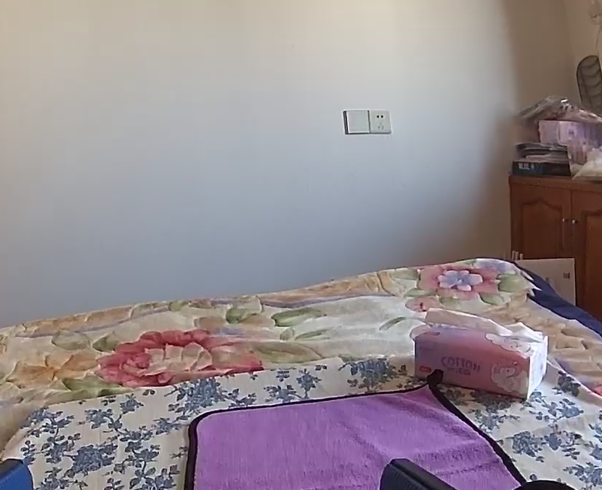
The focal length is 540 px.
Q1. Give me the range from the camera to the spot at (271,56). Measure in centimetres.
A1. Around 176.7 cm.

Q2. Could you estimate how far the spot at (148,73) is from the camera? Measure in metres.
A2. Roughly 1.688 m.

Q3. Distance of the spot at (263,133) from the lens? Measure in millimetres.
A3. 1792 mm from the camera.

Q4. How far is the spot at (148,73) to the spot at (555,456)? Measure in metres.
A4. Roughly 1.637 m in a straight line.

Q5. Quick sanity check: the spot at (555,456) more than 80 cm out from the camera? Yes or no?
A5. No.

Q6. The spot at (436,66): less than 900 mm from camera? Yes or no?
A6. No.

